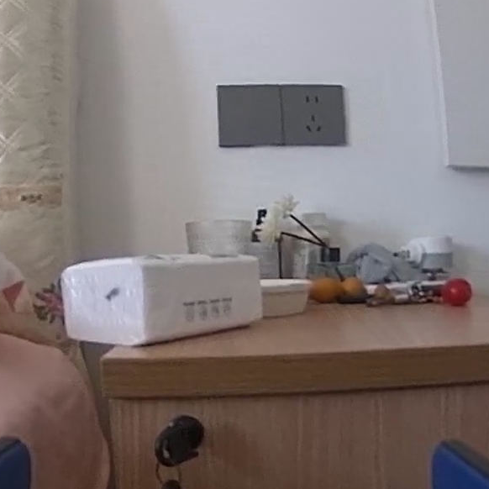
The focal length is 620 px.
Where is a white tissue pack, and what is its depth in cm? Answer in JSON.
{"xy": [157, 298], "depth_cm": 41.7}
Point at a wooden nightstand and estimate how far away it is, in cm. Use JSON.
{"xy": [379, 344], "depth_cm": 38.9}
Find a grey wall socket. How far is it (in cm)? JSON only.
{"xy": [270, 114], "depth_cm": 81.2}
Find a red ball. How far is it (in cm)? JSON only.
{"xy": [455, 289], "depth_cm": 61.2}
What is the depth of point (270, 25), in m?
0.80
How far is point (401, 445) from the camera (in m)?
0.39
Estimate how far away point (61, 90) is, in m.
0.71
